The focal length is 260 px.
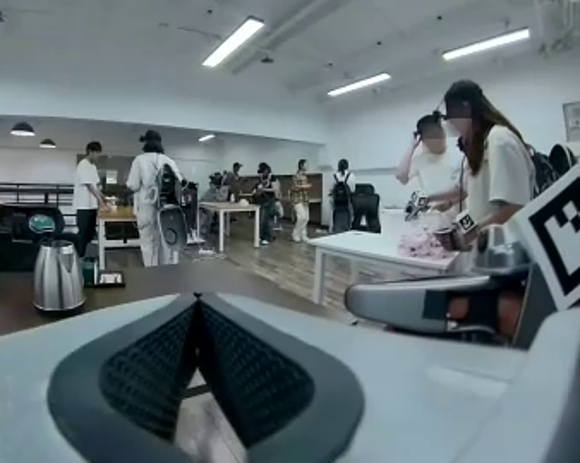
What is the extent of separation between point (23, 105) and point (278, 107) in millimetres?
4991

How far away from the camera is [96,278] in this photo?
0.81 meters

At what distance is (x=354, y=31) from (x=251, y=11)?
169.2 centimetres

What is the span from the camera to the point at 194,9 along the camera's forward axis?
2.63 metres

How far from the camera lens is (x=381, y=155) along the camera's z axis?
18.494 feet

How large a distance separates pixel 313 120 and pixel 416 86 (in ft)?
7.87

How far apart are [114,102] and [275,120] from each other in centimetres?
334.8

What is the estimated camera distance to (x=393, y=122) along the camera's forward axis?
17.514 ft

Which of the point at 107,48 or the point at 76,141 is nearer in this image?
the point at 107,48

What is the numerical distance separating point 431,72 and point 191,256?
539.3 centimetres

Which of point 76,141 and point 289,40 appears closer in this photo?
point 289,40

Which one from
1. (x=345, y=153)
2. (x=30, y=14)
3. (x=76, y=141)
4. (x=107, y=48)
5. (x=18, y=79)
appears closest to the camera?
(x=30, y=14)

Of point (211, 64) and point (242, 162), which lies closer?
point (211, 64)

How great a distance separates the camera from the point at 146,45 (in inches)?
126.94

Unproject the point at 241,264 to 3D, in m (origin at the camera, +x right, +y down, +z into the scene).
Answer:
(-0.675, 0.489, 3.737)

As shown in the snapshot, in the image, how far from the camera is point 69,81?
257.4 centimetres

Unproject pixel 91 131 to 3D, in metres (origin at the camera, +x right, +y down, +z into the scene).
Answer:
(-4.188, -2.069, 4.174)

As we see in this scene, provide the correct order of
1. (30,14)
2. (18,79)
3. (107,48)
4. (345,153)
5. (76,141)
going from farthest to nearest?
(345,153) > (76,141) > (107,48) > (18,79) > (30,14)

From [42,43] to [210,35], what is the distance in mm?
2931

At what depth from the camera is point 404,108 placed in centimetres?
514.8

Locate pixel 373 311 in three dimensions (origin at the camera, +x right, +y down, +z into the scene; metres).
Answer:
(0.062, 0.059, 0.203)

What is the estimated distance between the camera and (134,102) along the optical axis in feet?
11.05

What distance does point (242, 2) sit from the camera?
267.0 cm
